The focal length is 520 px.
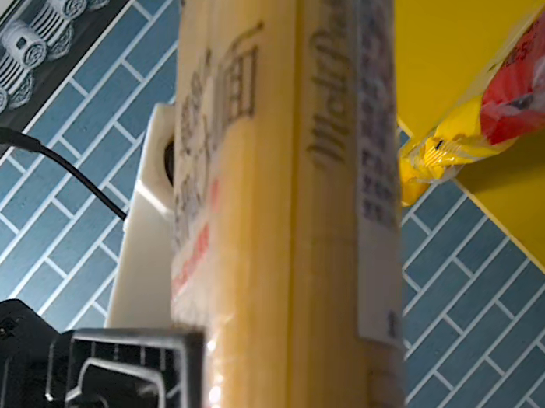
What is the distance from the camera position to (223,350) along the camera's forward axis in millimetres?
71

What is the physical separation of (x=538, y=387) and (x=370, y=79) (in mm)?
751

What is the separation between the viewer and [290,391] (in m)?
0.064

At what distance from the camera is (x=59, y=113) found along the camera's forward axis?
73.6 centimetres

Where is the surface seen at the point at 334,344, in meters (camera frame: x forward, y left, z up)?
(0.066, -0.008, -0.017)

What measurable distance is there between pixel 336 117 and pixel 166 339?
4.6cm

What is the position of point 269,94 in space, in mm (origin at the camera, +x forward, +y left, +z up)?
(82, 0, 14)

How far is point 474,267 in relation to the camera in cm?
71.1

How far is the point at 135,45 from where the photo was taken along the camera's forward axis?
0.747 metres

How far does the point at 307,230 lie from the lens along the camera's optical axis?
0.071m

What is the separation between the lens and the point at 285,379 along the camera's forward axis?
6.5 centimetres

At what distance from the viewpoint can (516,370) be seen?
2.273ft

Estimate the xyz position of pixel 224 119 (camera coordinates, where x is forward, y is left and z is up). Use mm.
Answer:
(86, 7, 11)

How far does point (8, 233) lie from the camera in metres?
0.718
